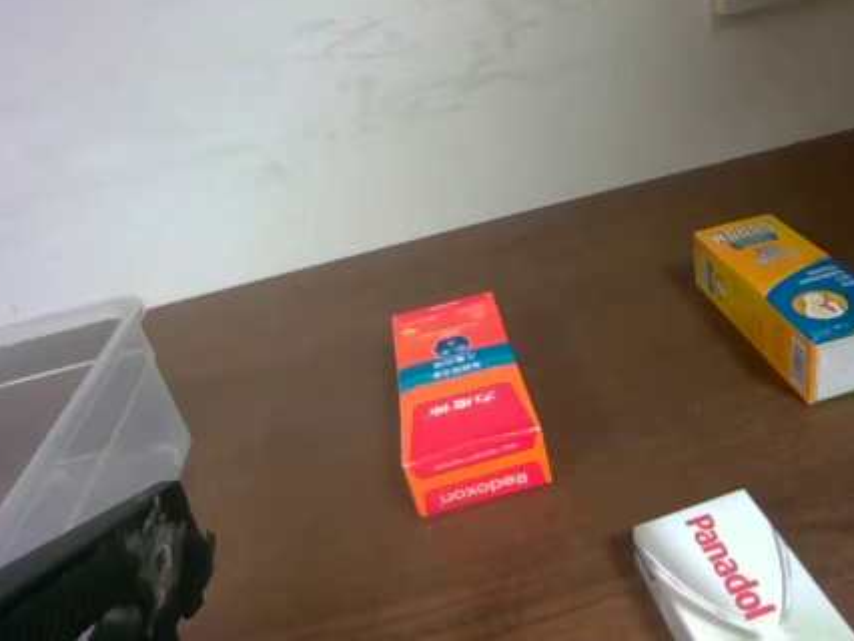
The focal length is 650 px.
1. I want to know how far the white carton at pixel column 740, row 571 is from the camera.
It's about 24.3 cm away.
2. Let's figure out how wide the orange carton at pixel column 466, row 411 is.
Best guess: 6.9 cm.
